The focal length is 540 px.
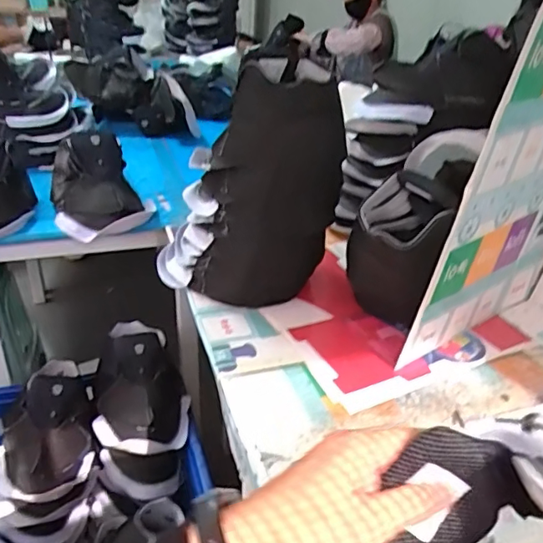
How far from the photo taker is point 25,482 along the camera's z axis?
3.383 ft

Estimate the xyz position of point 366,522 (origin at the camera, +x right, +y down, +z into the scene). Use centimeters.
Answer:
(5.1, 13.6, 29.2)

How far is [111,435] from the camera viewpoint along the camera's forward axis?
3.559 ft

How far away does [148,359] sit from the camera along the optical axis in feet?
3.63

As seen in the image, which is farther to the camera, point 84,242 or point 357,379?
point 84,242

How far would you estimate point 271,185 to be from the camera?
69.1cm

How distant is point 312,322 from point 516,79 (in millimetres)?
449

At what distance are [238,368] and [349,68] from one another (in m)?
2.27

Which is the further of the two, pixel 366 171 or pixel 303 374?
pixel 366 171

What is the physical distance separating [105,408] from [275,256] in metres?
0.55

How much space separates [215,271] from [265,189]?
206 millimetres

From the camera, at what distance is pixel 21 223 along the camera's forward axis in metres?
1.03

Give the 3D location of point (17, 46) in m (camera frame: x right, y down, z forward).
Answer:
(-1.123, -0.997, 2.393)

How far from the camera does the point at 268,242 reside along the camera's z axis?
2.539 feet

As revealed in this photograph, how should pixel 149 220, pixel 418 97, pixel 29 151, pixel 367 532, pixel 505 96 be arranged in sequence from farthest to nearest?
pixel 29 151, pixel 149 220, pixel 418 97, pixel 505 96, pixel 367 532

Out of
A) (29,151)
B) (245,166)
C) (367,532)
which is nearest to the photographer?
(367,532)

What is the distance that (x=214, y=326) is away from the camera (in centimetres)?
82.2

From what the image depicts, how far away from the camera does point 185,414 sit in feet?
3.73

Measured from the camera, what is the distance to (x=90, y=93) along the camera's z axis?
1.56 meters

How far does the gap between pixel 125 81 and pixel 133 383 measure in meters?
0.91

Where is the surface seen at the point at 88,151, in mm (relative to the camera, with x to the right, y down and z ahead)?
(-360, -237, 1066)

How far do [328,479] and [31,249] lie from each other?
3.061 ft

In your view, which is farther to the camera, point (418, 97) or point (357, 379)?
point (418, 97)
